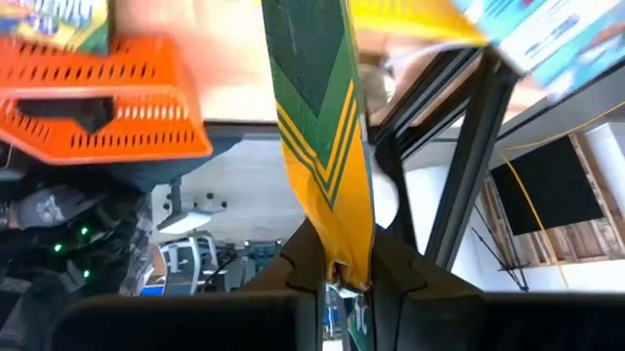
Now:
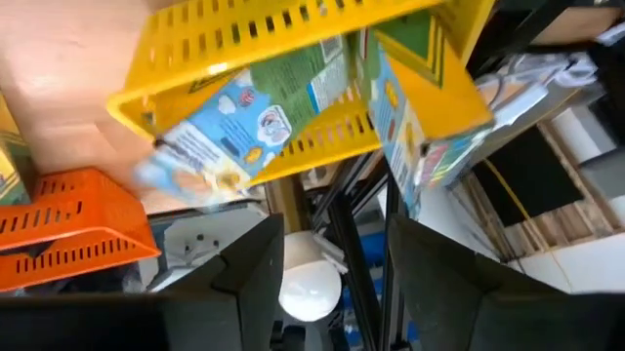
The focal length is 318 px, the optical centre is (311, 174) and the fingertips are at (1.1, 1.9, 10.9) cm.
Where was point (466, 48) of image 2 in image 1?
out of view
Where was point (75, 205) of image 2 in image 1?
[150, 65]
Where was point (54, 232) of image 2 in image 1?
[127, 84]
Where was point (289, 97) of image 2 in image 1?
out of view
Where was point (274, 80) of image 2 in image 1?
out of view
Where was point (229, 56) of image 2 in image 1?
out of view
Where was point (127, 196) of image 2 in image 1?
[192, 83]
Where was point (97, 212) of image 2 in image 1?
[172, 75]
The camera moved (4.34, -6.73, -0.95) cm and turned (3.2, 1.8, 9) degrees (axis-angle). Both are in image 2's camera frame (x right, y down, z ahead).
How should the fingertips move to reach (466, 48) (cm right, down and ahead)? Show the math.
In image 1: out of view, so can't triangulate
Estimated depth ≈ 14.6 cm
Right of the camera = (x - centre x) · depth / focal length = (466 - 311) · 14.6 / 318 = 7.1 cm
Down from the camera = (y - centre y) · depth / focal length = (48 - 174) · 14.6 / 318 = -5.8 cm
From the fingertips = (right, down, depth) - fingertips = (7.1, -5.8, 14.6) - (1.1, 1.9, 10.9) = (6.0, -7.7, 3.7) cm
Between the fingers? no
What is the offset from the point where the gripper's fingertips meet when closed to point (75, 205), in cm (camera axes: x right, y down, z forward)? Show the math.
In image 1: (150, 65)
Lens distortion: small
With the camera's turn undone = (150, 65) rotated by (-3.2, -1.8, -9) degrees = (126, 110)
Shift in y = 110 - 205 = -95 px
Pixels from centre = 110 - 174 = -64 px
Depth = (focal length · move down - pixels from centre · move ahead) / shift = (318 · (-6.73) - (-64) · (-0.95)) / (-95) = (-2140.14 - 60.8) / (-95) = -2200.94 / (-95) = 23.2 cm
Right of the camera ≈ -17.4 cm
Down from the camera ≈ 2.3 cm
From the fingertips = (right, down, depth) - fingertips = (-17.4, 2.3, 23.2) - (1.1, 1.9, 10.9) = (-18.5, 0.4, 12.3) cm
Between the fingers? no
